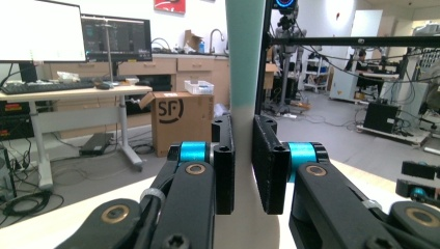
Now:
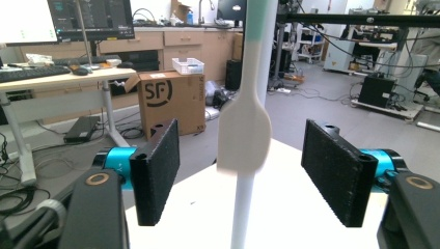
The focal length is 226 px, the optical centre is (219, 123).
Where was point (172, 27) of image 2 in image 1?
[185, 55]
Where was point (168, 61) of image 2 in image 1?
[180, 85]
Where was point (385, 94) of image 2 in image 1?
[390, 120]
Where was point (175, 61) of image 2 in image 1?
[187, 83]
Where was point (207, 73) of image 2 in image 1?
[216, 95]
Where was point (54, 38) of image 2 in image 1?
[83, 58]
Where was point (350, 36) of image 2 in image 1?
[354, 68]
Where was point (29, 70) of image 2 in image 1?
[59, 84]
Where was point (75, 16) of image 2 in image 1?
[102, 40]
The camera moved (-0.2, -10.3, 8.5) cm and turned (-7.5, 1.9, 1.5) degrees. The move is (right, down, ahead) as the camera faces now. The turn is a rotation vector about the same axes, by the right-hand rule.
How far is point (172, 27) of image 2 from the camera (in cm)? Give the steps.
Same point in image 1: (185, 55)
Lens distortion: small
Corrected for the turn = (185, 55) rotated by (7.5, -1.9, -1.5) degrees = (173, 22)
Disparity in y = 22 - 27 = -5 px, too small to triangulate
Estimated depth: about 264.2 cm
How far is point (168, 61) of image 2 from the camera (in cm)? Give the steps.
Same point in image 1: (180, 85)
Lens distortion: small
Corrected for the turn = (180, 85) rotated by (7.5, -1.9, -1.5) degrees = (169, 55)
Disparity in y = 55 - 61 = -6 px, too small to triangulate
Estimated depth: about 269.1 cm
